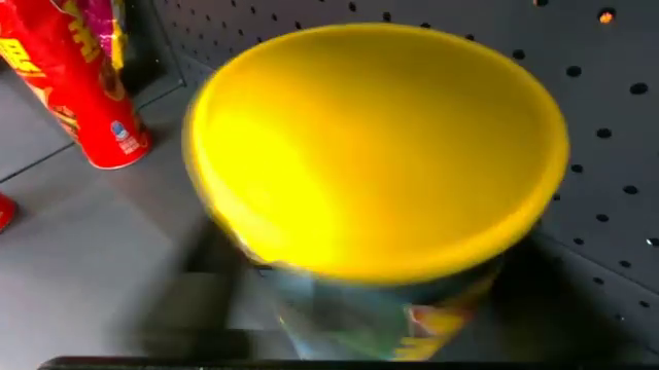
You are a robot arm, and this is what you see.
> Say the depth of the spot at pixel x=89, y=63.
27.2 cm
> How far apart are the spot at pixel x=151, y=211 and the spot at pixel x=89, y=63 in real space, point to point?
13.3 cm
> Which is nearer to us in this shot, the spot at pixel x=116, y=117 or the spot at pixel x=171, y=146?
the spot at pixel x=116, y=117
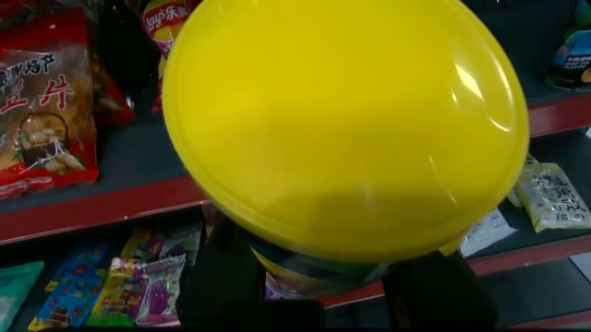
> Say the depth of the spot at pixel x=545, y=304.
93.4 cm
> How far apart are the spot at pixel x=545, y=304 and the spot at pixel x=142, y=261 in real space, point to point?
119.5 cm
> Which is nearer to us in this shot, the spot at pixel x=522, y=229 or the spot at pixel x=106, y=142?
the spot at pixel x=106, y=142
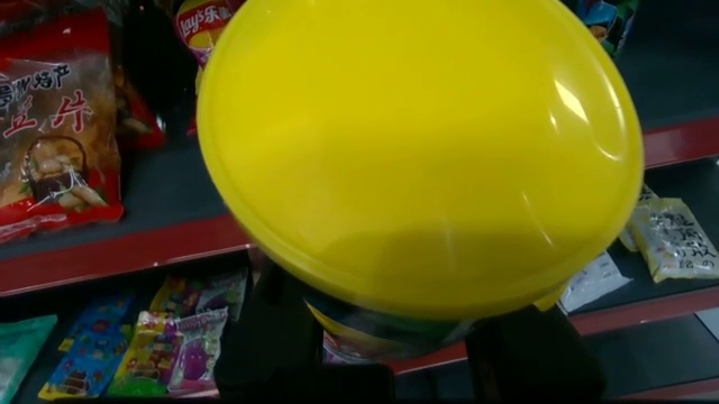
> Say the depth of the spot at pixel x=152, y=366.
70.1 cm
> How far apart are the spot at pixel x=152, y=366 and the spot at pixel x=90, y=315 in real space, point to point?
22.3 cm
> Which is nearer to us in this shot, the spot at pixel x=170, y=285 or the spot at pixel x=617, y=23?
the spot at pixel x=617, y=23
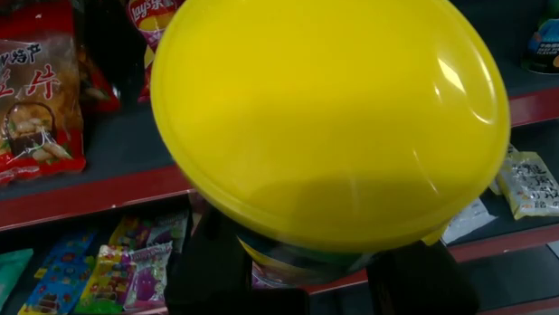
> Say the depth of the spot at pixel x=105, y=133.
44.4 cm
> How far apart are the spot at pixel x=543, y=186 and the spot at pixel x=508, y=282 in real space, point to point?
42.5 cm
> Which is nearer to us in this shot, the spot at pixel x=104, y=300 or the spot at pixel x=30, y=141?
the spot at pixel x=30, y=141
